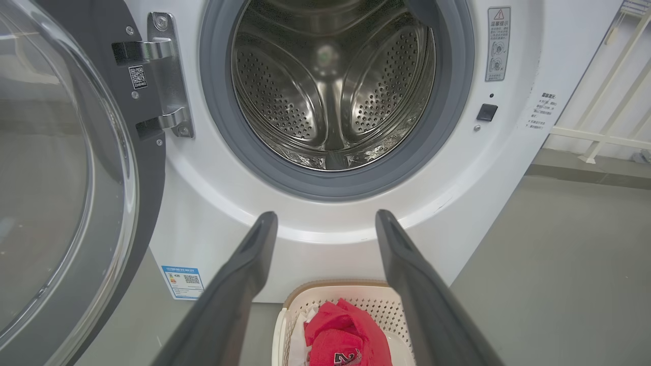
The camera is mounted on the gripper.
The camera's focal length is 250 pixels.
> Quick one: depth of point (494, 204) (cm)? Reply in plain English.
Roughly 39.7 cm.
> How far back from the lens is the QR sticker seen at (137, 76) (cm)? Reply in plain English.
23.5 cm, roughly.
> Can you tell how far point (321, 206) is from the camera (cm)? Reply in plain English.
It's roughly 40.8 cm from the lens.
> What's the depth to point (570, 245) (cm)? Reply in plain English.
The camera is 81.5 cm from point (570, 245).
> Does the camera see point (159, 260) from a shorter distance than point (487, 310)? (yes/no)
Yes.
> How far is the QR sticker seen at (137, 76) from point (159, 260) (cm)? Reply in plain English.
Around 34.3 cm.
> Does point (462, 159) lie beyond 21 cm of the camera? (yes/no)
Yes.
